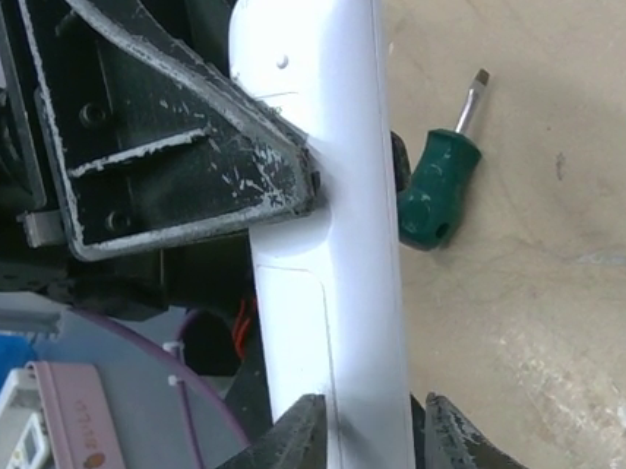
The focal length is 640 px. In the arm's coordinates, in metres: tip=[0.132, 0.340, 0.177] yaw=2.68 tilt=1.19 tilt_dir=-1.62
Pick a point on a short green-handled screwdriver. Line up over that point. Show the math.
Short green-handled screwdriver: pixel (430, 200)
Where the gripper would land: (376, 410)
Offset right in the picture ≈ -0.087 m (as if seen from straight overhead; perspective puts the point's pixel right of the landing spot)
Offset up in the picture ≈ 0.105 m
Picture right, in the arm's axes = (cos(yaw), sin(yaw)) = (cos(2.68), sin(2.68)) = (-0.895, 0.445)
Picture up, in the arm's axes = (-sin(yaw), cos(yaw)) = (-0.445, -0.895)
Move = offset right × picture right + offset up × picture up = -0.087 × (-0.895, 0.445) + 0.105 × (-0.445, -0.895) = (0.031, -0.133) m
New position = tip + move = (0.132, 0.340) + (0.031, -0.133) = (0.163, 0.207) m
Distance to move = √(0.031² + (-0.133)²) = 0.137 m
Lined up to begin with (within 0.02 m)? 0.137 ≥ 0.02, so no
